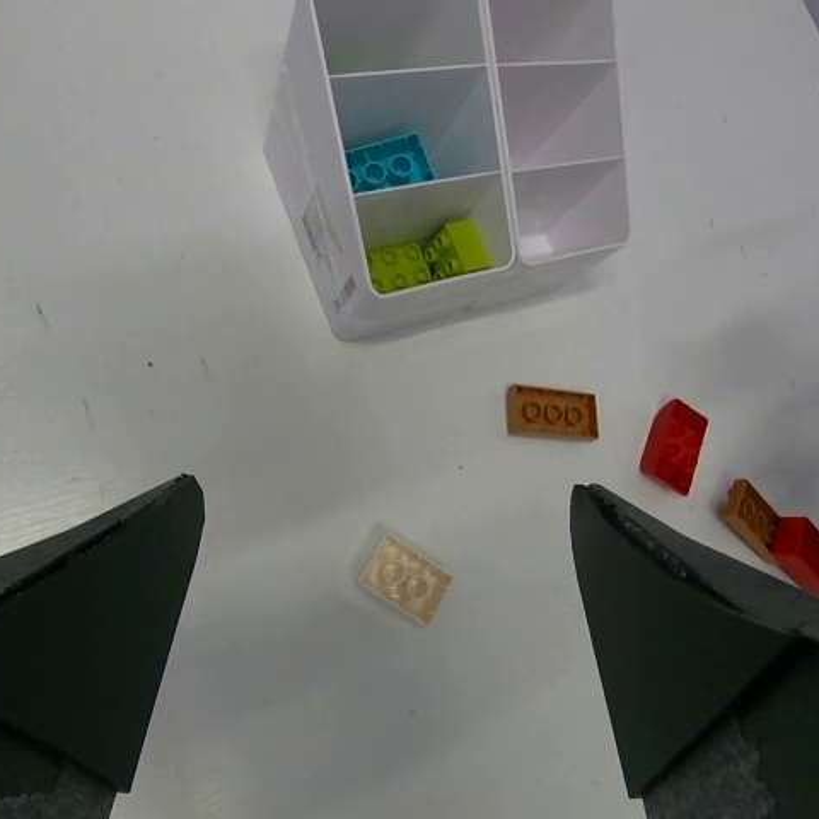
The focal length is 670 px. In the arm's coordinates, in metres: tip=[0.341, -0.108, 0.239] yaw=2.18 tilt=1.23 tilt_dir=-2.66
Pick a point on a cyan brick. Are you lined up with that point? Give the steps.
Cyan brick: pixel (389, 164)
Going straight down, the gripper lands at: (245, 574)
Gap right in the image ≈ 0.049 m
Gap up in the image ≈ 0.221 m
Image right, in the arm's axes = (cos(yaw), sin(yaw)) = (cos(2.18), sin(2.18)) = (-0.572, 0.820)
Image up, in the arm's axes = (-sin(yaw), cos(yaw)) = (-0.820, -0.572)
Move = gap right × image right + gap up × image up = 0.049 × (-0.572, 0.820) + 0.221 × (-0.820, -0.572) = (-0.209, -0.086) m
New position = tip + move = (0.341, -0.108) + (-0.209, -0.086) = (0.132, -0.194) m
Length of the move = √((-0.209)² + (-0.086)²) = 0.226 m
Lined up (within 0.02 m)? 0.226 ≥ 0.02, so no
